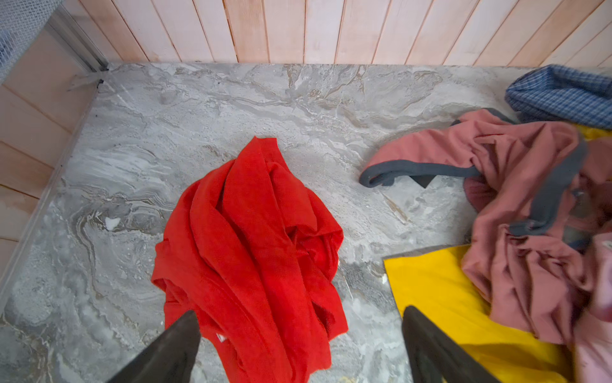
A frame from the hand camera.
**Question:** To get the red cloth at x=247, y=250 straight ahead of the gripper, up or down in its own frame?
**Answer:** down

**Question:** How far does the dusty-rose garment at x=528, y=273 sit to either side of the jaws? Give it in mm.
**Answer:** right by 248 mm

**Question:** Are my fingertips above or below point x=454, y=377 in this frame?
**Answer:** above

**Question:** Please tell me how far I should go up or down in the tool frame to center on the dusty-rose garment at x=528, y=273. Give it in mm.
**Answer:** down by 85 mm

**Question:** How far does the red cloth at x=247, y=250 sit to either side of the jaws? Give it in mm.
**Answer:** left by 50 mm

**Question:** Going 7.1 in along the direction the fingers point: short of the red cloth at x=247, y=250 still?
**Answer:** no

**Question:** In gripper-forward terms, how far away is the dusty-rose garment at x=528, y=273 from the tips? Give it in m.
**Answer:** 0.107 m

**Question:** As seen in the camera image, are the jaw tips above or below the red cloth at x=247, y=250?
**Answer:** below

